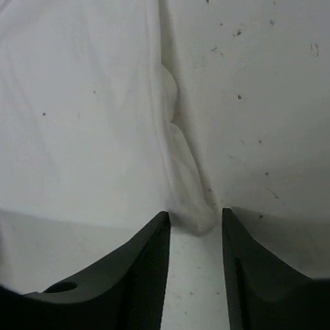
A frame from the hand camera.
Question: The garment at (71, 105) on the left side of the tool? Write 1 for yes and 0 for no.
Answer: 1

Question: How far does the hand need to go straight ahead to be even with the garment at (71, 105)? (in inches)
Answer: 3.6

